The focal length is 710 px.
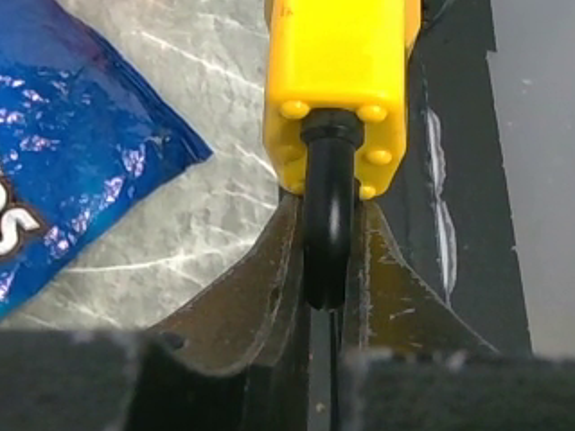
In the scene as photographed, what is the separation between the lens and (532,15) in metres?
0.512

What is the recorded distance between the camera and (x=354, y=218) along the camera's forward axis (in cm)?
12.5

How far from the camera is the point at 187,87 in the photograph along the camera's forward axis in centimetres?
43.6

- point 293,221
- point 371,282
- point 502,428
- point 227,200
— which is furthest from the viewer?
point 227,200

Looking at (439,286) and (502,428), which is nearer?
(502,428)

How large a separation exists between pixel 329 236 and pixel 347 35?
3.2 centimetres

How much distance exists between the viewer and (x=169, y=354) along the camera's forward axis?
0.040 metres

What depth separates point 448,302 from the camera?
16.87 inches

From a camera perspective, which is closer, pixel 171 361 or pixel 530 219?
pixel 171 361

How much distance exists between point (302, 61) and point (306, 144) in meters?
0.014

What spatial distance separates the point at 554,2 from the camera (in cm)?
52.1

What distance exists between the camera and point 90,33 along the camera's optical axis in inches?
15.87

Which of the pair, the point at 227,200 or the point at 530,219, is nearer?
the point at 227,200

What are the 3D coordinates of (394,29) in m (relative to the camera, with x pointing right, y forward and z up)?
(0.018, 0.112, 0.030)

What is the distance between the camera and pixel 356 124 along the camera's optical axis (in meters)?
0.113

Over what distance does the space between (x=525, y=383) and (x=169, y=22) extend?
1.441 ft

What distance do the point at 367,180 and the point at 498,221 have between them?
13.54 inches

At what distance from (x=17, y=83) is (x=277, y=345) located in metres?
0.337

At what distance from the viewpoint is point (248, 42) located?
0.454 m

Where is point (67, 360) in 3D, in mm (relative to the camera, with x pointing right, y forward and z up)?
(-11, 38, -7)

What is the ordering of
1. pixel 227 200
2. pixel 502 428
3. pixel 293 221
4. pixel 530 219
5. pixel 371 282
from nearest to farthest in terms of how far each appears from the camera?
pixel 502 428 < pixel 371 282 < pixel 293 221 < pixel 227 200 < pixel 530 219

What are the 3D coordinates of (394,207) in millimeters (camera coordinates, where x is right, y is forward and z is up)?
(67, 440, 5)

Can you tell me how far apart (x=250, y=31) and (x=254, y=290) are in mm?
382
